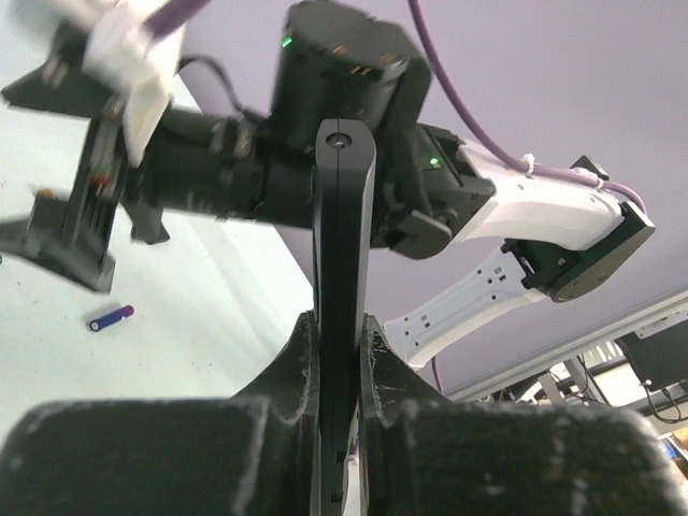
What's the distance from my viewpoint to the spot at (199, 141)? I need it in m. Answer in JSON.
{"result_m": 0.214}
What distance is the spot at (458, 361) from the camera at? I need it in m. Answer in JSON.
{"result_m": 0.877}
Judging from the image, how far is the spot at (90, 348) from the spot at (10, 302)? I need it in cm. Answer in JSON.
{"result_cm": 6.5}
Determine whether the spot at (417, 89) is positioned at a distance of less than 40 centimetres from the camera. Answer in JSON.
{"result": true}
